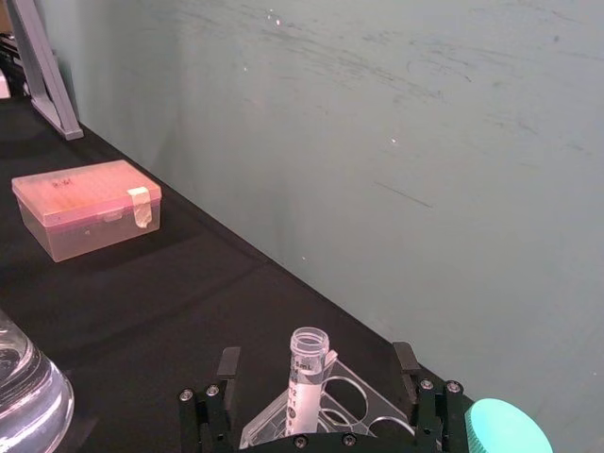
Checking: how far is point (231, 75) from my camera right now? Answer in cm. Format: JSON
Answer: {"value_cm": 85.9}
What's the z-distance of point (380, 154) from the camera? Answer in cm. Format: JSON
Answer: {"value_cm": 68.4}
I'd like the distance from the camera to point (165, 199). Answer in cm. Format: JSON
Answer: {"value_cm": 48.1}
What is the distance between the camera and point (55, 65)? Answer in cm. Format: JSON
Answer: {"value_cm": 53.6}
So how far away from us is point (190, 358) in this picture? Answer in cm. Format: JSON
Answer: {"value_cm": 31.5}
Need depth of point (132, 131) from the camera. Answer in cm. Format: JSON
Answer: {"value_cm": 125.2}
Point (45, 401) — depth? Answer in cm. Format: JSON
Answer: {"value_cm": 20.7}
